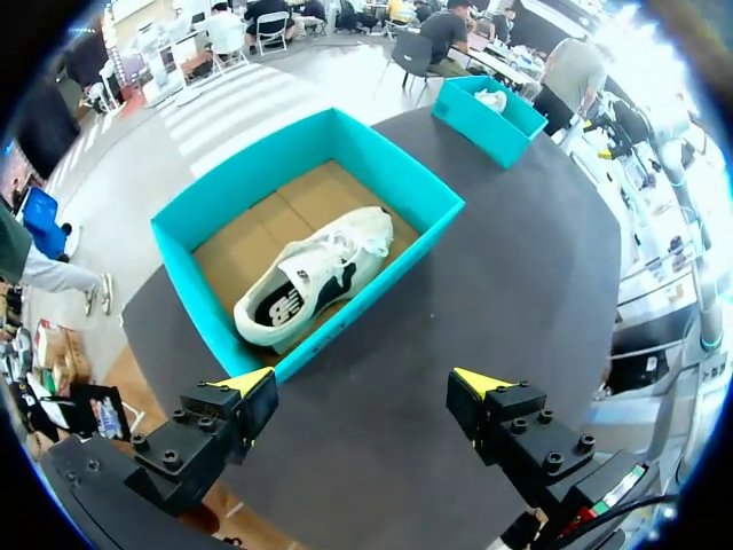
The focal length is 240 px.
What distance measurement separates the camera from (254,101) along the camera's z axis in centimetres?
170.4

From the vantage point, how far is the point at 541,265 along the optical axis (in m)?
0.483

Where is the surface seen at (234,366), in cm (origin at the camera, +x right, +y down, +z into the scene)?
(-14.4, 9.4, 22.8)

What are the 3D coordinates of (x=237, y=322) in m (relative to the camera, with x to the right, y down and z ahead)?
(-0.146, 0.048, 0.250)

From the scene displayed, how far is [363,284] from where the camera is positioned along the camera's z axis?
368 millimetres

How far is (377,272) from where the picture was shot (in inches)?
14.94

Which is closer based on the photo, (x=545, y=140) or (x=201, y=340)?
(x=201, y=340)

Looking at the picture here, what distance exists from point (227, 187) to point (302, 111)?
74.92 inches

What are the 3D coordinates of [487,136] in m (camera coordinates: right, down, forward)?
(0.354, -0.414, 0.542)

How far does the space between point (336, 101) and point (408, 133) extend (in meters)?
1.808

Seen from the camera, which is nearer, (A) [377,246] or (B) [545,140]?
(A) [377,246]

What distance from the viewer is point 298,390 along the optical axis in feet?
1.113

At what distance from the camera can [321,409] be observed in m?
0.334

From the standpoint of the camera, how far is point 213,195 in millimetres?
327

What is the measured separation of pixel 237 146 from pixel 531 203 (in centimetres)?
191.8

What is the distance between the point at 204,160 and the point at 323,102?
117.4 cm

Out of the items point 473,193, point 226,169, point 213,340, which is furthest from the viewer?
point 473,193

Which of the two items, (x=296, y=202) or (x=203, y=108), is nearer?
(x=296, y=202)

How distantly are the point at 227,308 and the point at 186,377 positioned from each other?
0.497 ft

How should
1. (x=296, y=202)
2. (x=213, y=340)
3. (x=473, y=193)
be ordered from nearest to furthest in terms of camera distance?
(x=213, y=340) → (x=296, y=202) → (x=473, y=193)

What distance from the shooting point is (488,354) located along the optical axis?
1.299 feet

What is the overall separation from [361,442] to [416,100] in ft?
9.065

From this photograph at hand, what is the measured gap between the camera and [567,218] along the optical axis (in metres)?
0.571
